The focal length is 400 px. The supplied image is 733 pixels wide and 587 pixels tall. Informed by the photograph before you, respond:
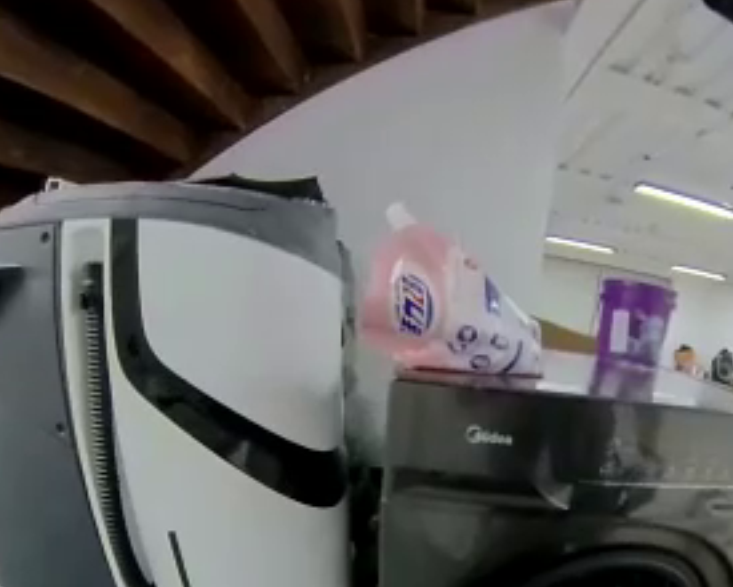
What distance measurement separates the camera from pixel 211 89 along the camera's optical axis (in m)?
1.52

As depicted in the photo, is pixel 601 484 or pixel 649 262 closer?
pixel 601 484

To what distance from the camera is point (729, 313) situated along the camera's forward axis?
16.797ft

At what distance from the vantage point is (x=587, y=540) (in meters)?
0.33

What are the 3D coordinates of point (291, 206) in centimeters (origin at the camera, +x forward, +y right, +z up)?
(63.7, -11.1, 13.0)

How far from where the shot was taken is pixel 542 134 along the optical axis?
176.5cm

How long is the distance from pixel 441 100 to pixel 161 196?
4.978 feet

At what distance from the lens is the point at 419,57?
5.822 feet

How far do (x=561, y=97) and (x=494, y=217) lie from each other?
26.86 inches

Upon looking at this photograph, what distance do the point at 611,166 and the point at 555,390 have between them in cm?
405.6

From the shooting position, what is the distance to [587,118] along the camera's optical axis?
2919mm

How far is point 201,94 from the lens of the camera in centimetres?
149.5

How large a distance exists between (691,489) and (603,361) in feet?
1.34

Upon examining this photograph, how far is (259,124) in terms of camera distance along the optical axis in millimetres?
1820

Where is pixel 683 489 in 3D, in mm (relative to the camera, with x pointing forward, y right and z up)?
(314, 347, -202)

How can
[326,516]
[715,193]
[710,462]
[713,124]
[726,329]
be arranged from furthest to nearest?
[726,329], [715,193], [713,124], [326,516], [710,462]

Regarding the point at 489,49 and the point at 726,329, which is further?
the point at 726,329

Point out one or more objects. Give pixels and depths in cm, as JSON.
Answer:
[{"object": "tall white machine", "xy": [195, 438], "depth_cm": 52.6}, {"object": "purple cup", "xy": [633, 318], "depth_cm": 67.5}, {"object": "pink bottle", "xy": [435, 289], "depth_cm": 41.4}]
